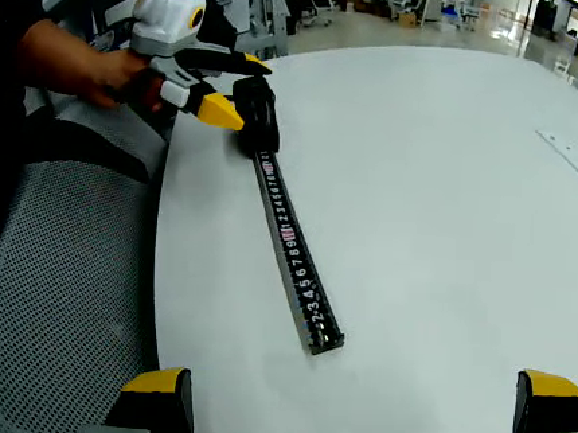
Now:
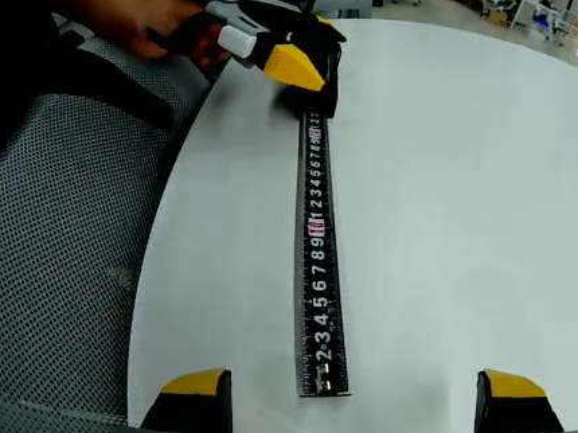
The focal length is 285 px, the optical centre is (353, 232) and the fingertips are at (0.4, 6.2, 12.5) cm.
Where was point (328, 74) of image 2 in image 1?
[269, 117]
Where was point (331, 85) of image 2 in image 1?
[272, 125]
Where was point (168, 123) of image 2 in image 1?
[143, 175]
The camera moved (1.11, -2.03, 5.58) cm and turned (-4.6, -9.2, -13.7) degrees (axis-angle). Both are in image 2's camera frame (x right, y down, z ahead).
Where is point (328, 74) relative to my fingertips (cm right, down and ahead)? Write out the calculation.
Match in image 1: (269, 117)
Lens distortion: too large to triangulate
Estimated depth ~ 23.3 cm
Right of the camera ~ -2.3 cm
Down from the camera ~ -14.6 cm
Offset = (right, down, depth) - fingertips = (-2.3, -14.6, 23.3) - (0.4, 6.2, 12.5) = (-2.7, -20.8, 10.8) cm
If I closed now, would that point be between the fingertips? no
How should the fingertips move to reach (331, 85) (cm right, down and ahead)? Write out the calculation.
Match in image 1: (272, 125)
Lens distortion: too large to triangulate
Estimated depth ~ 23.7 cm
Right of the camera ~ -2.1 cm
Down from the camera ~ -13.6 cm
Offset = (right, down, depth) - fingertips = (-2.1, -13.6, 23.7) - (0.4, 6.2, 12.5) = (-2.5, -19.8, 11.2) cm
If I closed now, would that point be between the fingertips? no
